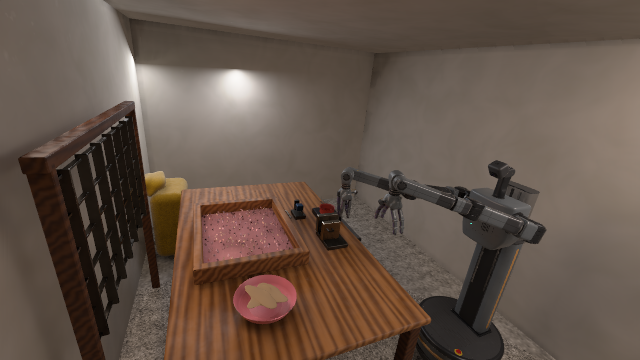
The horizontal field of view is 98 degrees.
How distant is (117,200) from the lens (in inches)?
58.69

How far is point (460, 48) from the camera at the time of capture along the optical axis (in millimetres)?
2736

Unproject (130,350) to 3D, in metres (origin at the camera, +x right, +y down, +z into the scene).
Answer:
(-1.306, 1.175, 1.912)

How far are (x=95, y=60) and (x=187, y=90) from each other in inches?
58.41

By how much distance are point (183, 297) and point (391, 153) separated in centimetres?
310.9

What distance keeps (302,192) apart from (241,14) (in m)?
1.55

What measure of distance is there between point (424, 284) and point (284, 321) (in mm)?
1991

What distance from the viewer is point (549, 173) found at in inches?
82.68

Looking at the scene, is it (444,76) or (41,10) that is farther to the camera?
(444,76)

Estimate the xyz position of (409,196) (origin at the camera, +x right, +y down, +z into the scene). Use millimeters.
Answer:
(579, 107, 1796)

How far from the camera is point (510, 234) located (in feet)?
5.20

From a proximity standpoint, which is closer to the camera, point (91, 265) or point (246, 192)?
point (91, 265)

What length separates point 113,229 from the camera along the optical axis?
4.486ft

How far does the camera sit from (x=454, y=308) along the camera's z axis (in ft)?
7.10

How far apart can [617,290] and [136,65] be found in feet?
14.74

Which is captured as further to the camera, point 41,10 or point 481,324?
point 481,324

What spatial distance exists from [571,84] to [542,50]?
0.35 m

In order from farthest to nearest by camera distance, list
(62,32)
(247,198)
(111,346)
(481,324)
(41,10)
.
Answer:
(247,198) → (481,324) → (111,346) → (62,32) → (41,10)

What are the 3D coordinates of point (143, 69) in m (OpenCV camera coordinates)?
(-1.908, -1.195, 2.999)

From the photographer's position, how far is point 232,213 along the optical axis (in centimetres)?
213.6

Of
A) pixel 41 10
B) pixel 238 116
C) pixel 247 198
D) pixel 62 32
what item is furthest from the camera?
pixel 238 116

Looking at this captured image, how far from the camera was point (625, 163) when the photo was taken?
5.645 ft

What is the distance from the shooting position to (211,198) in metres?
2.41
